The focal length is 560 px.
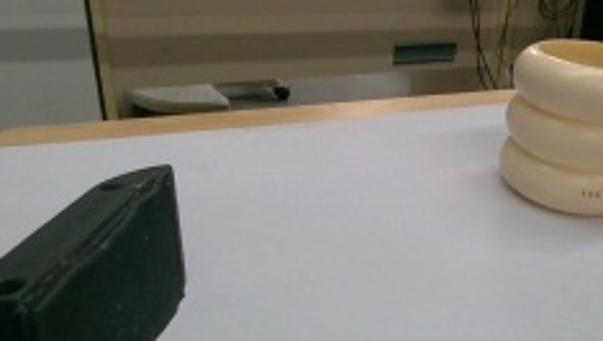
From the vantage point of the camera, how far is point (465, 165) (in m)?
0.42

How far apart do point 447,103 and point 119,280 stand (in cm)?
55.6

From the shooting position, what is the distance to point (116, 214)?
3.21 inches

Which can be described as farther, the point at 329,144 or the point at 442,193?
the point at 329,144

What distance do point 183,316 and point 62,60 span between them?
4.084 feet

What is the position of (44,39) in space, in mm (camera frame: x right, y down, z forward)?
(-576, -299, 1339)

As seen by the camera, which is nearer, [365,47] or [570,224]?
[570,224]

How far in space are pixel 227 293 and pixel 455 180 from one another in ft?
0.63

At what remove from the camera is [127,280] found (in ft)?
0.26

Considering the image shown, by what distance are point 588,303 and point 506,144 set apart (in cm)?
13.6

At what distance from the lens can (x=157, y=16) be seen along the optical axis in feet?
4.65

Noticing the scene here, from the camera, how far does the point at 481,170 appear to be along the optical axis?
41.2 centimetres

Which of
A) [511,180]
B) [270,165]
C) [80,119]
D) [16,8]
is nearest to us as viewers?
[511,180]

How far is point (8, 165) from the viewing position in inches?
16.51

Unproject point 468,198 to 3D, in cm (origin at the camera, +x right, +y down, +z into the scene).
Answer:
(11.5, 2.0, 37.4)

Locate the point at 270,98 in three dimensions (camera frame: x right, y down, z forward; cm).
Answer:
(-11.6, -28.9, 226.2)

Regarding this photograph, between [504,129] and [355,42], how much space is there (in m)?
1.14

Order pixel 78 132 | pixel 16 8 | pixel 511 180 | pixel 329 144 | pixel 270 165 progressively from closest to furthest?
pixel 511 180 < pixel 270 165 < pixel 329 144 < pixel 78 132 < pixel 16 8

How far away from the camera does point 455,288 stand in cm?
28.8

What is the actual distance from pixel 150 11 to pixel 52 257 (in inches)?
56.46

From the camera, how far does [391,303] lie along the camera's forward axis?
0.28 metres

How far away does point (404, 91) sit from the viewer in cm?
170.8

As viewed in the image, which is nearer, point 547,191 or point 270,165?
point 547,191
